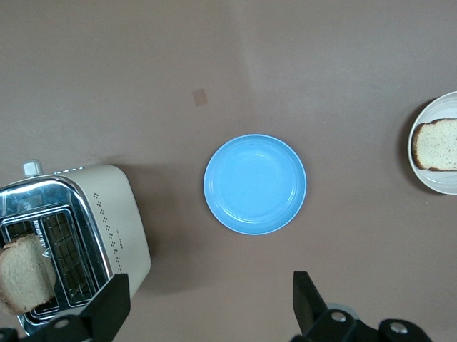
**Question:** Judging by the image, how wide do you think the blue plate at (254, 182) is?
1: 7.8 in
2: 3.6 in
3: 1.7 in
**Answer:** 1

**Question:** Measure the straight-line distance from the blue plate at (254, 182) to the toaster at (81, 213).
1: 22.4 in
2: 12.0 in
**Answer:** 2

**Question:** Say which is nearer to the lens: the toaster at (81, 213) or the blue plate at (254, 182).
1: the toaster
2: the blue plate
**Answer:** 1

